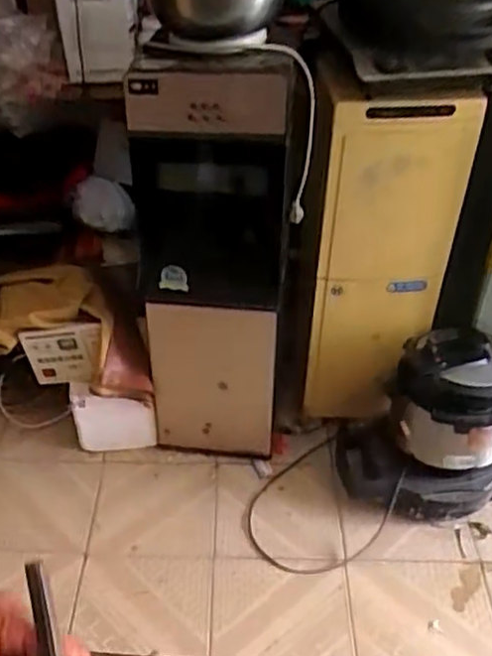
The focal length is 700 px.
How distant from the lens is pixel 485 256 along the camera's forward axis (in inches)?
65.07

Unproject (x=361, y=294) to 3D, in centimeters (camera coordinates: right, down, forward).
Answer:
(26.5, -6.8, 171.6)

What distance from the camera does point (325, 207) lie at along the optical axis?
1583 mm

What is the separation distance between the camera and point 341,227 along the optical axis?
1.604 m

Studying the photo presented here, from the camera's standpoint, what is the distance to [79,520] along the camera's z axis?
170.0 centimetres

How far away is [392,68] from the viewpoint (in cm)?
132.7

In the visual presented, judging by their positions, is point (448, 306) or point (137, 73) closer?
point (137, 73)

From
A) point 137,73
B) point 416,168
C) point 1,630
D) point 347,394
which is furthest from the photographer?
point 347,394

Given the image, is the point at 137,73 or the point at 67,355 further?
the point at 67,355

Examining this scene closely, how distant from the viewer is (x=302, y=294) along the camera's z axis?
1.781 m

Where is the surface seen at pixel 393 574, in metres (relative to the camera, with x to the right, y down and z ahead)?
(0.335, 0.562, 1.565)

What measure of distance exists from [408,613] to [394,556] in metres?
0.173

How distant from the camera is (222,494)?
68.72 inches

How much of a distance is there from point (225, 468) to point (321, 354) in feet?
1.260

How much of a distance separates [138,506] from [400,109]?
104.8cm

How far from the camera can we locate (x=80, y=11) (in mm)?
1550

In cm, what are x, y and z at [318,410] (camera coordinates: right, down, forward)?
(19.4, 23.1, 192.0)

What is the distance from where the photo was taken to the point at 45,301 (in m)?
1.717

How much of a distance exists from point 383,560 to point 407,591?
0.103 metres

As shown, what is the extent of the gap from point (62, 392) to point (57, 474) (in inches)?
9.48

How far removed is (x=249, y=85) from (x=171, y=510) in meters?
0.980

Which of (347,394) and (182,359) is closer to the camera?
(182,359)

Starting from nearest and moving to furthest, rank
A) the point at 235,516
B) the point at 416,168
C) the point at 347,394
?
the point at 416,168 < the point at 235,516 < the point at 347,394
